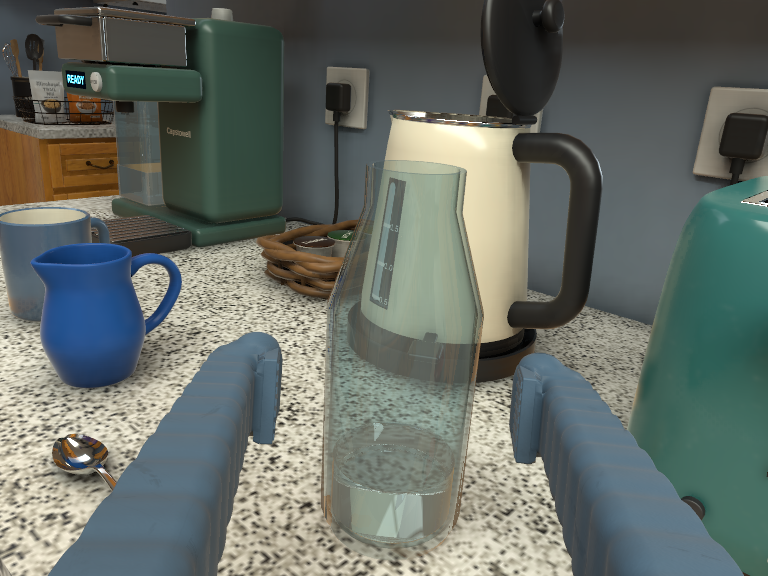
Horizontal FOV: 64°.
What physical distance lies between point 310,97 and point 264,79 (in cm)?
12.5

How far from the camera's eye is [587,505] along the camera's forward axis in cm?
15.2

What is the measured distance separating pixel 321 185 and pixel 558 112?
0.421 m

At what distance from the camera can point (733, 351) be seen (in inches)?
11.46

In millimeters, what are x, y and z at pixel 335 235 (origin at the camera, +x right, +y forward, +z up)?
(-59, 748, 64)

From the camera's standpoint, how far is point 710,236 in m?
0.298

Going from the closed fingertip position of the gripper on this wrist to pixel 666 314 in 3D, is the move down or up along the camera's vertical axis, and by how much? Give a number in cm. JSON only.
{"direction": "up", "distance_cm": 3.7}

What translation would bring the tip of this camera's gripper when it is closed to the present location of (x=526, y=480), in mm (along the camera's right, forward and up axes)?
(86, 95, -73)

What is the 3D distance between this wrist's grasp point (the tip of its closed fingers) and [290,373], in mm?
232

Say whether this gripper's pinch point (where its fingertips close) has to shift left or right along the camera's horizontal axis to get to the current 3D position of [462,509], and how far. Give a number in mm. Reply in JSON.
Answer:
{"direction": "right", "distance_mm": 41}

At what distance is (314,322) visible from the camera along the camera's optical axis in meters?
0.623

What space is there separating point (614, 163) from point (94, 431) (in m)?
0.567

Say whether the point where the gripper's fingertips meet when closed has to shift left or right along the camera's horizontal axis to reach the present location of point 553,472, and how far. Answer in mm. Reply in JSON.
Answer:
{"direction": "right", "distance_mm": 54}

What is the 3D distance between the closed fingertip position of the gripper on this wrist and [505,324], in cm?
24.8

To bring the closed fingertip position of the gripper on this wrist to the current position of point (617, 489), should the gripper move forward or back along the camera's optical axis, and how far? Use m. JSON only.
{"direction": "back", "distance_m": 0.150}

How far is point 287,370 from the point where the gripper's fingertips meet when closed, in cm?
23.7

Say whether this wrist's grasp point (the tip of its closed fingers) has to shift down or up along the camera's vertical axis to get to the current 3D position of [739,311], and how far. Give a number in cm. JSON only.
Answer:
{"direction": "up", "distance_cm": 4.0}

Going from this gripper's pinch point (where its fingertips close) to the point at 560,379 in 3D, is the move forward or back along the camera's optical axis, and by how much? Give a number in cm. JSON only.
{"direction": "back", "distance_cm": 2.4}

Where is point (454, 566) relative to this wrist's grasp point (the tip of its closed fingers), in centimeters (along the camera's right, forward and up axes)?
(3.1, 2.1, -9.4)

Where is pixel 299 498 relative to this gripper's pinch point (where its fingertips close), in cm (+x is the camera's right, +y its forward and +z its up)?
(-5.6, 6.4, -7.4)
